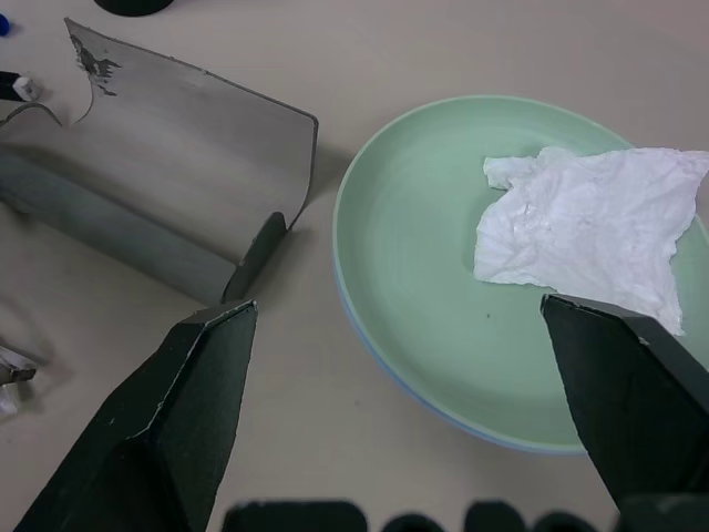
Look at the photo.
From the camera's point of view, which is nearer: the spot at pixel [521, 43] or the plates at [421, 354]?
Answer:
The plates at [421, 354], by the look of it.
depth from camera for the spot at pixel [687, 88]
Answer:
Estimated at 312 millimeters.
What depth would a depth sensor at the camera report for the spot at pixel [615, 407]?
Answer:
74 millimeters, roughly.
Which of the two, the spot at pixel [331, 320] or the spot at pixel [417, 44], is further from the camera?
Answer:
The farther one is the spot at pixel [417, 44].
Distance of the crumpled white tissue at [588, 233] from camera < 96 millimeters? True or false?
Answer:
False
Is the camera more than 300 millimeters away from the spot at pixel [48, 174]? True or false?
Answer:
False
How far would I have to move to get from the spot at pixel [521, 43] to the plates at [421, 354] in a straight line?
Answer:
The distance is about 263 millimeters.
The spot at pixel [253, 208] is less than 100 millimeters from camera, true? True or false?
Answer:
False
